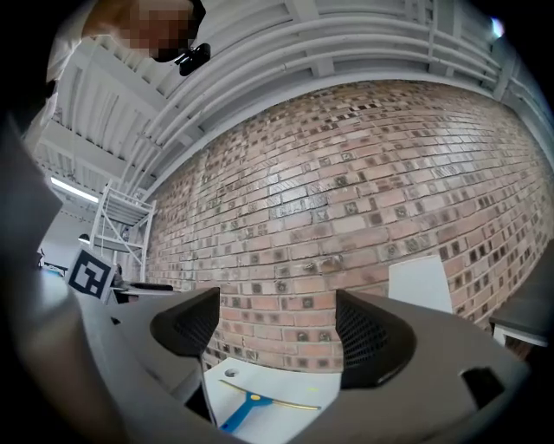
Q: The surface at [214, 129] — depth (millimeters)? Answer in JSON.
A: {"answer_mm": 1232}
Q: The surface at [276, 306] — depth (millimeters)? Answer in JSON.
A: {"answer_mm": 456}
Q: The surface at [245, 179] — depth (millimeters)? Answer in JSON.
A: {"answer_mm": 728}
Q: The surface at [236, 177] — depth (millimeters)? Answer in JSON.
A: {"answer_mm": 767}
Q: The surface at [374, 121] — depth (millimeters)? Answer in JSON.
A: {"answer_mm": 530}
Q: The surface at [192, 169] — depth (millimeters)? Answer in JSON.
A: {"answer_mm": 1087}
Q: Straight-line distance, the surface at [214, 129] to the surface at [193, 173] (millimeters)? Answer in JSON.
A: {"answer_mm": 641}
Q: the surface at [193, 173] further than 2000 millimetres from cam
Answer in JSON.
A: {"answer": false}
